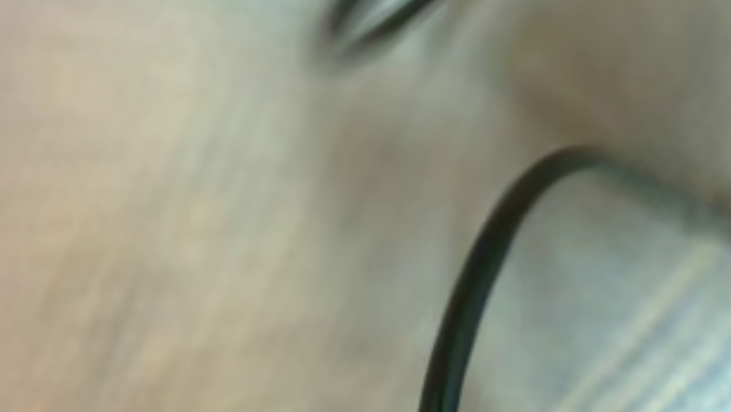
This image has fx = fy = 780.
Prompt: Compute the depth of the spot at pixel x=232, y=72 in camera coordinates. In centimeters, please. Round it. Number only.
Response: 20

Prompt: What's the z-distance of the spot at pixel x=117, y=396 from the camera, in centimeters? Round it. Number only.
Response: 24

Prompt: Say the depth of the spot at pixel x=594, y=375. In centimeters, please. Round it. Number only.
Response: 21

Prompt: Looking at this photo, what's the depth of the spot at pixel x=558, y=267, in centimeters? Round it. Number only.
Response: 20

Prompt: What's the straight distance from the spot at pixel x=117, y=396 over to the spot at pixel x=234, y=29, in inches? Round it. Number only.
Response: 4

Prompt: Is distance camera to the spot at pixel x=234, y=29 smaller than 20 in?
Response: yes

